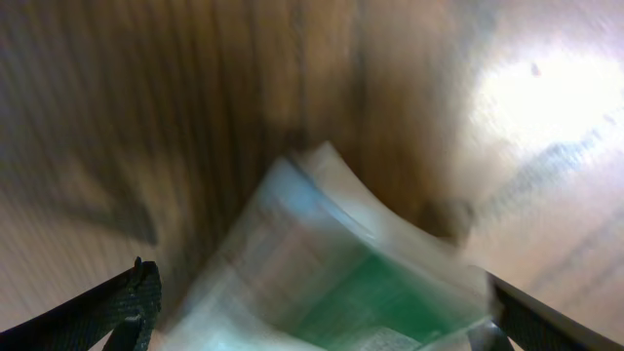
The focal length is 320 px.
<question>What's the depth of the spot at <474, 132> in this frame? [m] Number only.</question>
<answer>0.077</answer>
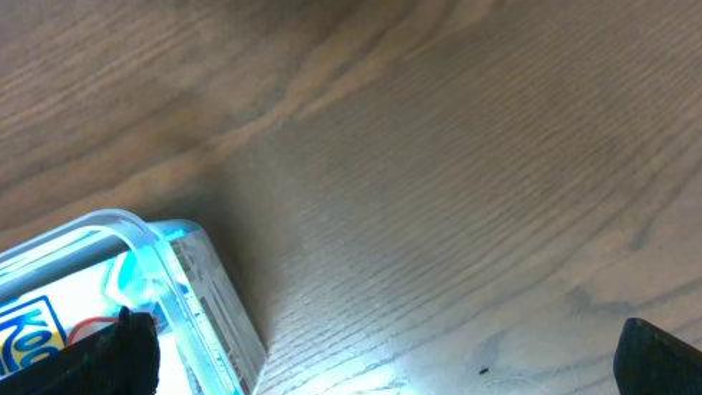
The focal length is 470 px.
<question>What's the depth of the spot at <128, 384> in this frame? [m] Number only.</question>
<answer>0.089</answer>
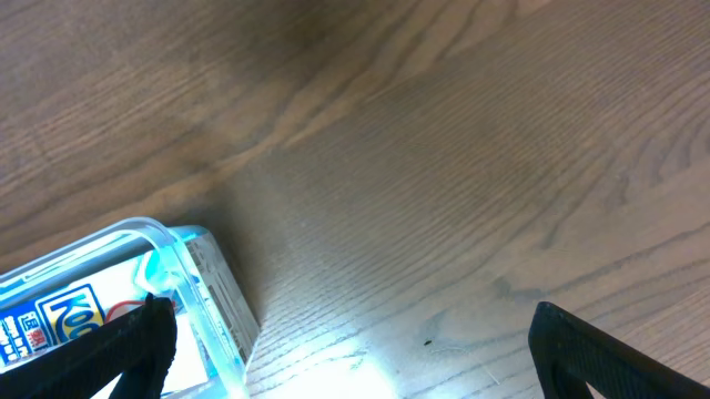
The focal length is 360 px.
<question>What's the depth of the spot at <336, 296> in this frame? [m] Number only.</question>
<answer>0.294</answer>
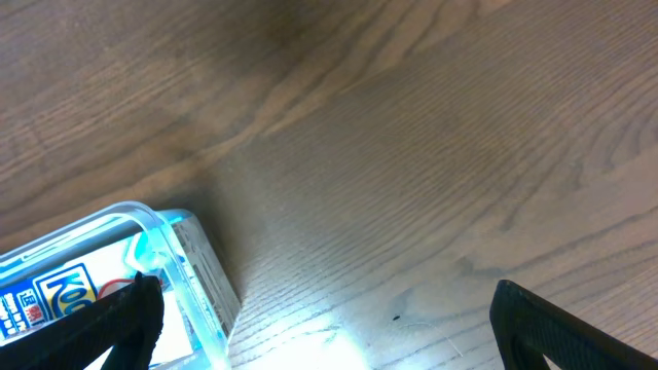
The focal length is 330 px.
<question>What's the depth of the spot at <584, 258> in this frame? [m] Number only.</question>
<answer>0.302</answer>
